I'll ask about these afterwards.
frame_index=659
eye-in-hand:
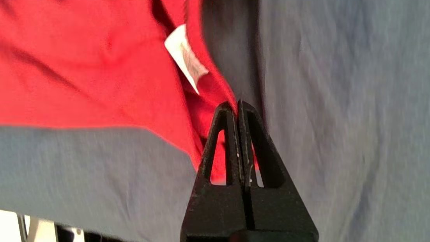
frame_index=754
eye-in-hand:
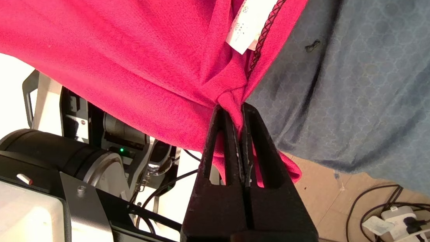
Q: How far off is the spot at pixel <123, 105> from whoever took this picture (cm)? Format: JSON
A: {"value_cm": 15.8}
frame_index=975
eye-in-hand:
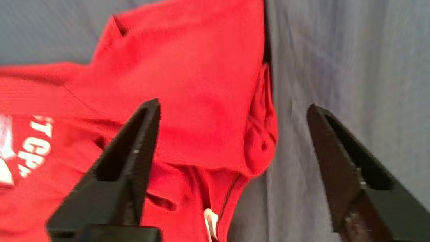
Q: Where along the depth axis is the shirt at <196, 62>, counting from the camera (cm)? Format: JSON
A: {"value_cm": 18.0}
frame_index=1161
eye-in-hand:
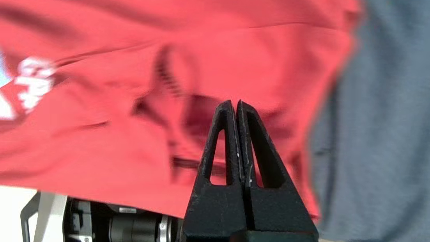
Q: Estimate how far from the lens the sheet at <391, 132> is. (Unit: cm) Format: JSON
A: {"value_cm": 18.0}
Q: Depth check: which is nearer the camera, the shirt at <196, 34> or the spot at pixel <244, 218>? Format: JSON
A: {"value": "spot at pixel <244, 218>"}
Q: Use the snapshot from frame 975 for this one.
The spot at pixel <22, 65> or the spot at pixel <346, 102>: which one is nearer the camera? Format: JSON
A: {"value": "spot at pixel <346, 102>"}
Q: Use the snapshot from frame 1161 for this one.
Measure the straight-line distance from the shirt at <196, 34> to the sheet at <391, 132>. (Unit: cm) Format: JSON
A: {"value_cm": 15.4}
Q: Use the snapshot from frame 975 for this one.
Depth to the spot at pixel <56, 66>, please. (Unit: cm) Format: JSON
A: {"value_cm": 24.2}
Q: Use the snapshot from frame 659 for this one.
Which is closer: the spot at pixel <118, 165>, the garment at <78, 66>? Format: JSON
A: {"value": "garment at <78, 66>"}
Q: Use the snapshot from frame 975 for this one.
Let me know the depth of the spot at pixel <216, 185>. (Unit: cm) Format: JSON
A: {"value_cm": 17.9}
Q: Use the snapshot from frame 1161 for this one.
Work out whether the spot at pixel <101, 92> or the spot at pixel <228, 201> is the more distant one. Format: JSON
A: {"value": "spot at pixel <101, 92>"}
